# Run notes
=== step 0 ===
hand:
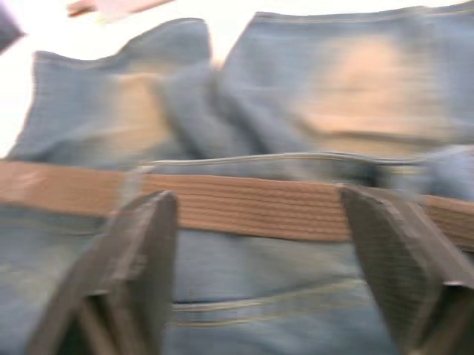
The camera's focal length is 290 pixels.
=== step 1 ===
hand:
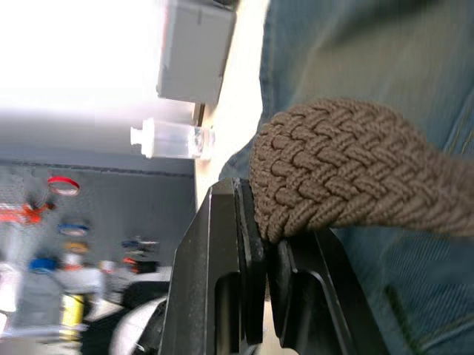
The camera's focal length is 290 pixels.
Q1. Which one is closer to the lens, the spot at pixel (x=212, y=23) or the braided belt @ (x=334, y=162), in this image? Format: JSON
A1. {"value": "braided belt @ (x=334, y=162)"}

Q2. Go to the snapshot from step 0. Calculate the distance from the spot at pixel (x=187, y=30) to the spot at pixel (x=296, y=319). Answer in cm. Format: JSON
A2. {"value_cm": 31.0}

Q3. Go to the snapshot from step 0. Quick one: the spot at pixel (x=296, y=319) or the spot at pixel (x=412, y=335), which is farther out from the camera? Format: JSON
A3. {"value": "spot at pixel (x=296, y=319)"}

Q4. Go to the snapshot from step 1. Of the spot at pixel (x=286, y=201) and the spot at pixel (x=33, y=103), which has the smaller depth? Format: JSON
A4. {"value": "spot at pixel (x=286, y=201)"}

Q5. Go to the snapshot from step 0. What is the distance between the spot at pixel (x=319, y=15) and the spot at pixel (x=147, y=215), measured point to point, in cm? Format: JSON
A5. {"value_cm": 31.7}

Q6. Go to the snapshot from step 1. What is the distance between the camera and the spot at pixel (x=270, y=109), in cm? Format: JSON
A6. {"value_cm": 35.3}

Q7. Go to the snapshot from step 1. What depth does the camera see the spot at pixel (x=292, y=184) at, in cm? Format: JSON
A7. {"value_cm": 6.1}

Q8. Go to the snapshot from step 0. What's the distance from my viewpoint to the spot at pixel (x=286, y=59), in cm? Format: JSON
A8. {"value_cm": 26.4}

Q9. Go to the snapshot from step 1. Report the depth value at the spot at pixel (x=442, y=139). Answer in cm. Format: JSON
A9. {"value_cm": 14.3}

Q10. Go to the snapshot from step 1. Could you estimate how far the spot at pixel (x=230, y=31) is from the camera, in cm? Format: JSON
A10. {"value_cm": 56.1}

